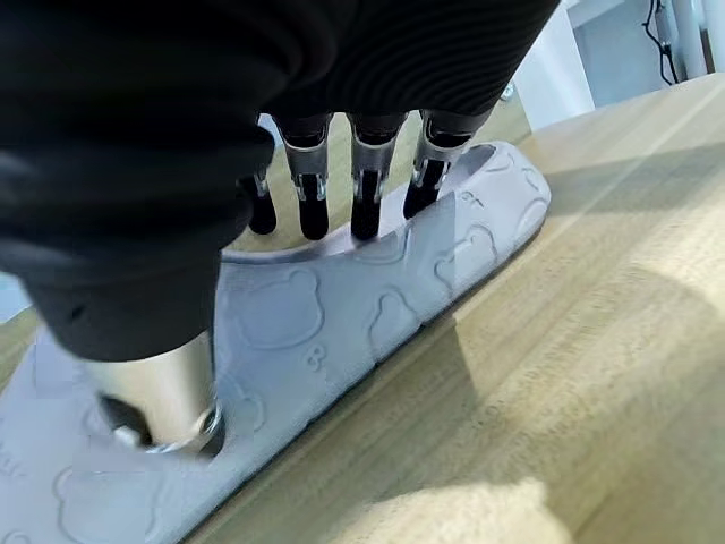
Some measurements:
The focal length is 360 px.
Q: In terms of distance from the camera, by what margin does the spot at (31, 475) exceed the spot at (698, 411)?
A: by 5.1 cm
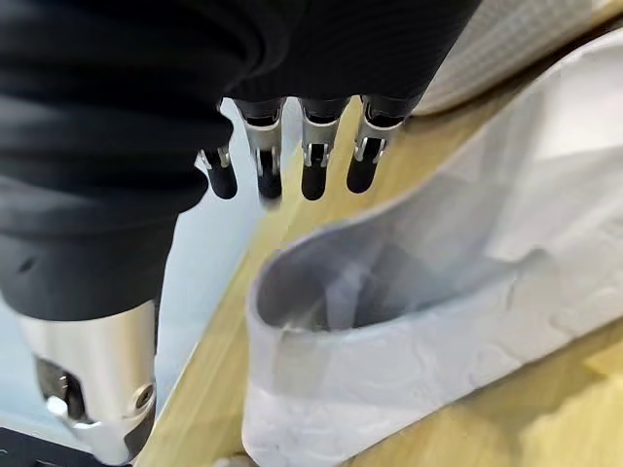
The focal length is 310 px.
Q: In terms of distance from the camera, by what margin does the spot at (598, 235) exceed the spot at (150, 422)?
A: by 3.5 cm
